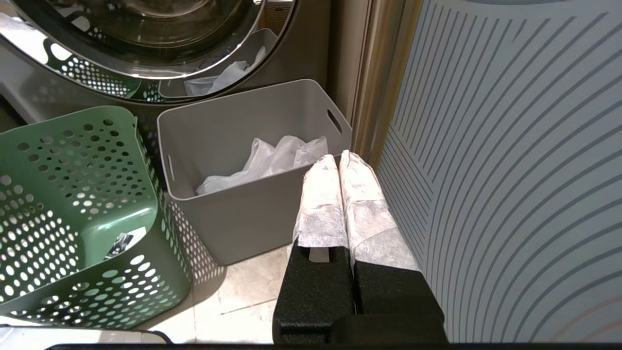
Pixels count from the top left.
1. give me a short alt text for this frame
A gripper with white-wrapped fingertips reaches toward a grey bin beside a green perforated basket, in front of a round-doored machine.
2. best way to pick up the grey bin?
Grip it by the handle cutouts.
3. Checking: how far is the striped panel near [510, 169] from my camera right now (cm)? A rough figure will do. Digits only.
24
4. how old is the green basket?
Can't tell the basket's age from a photo.
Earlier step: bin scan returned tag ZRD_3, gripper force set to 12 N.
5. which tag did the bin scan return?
ZRD_3
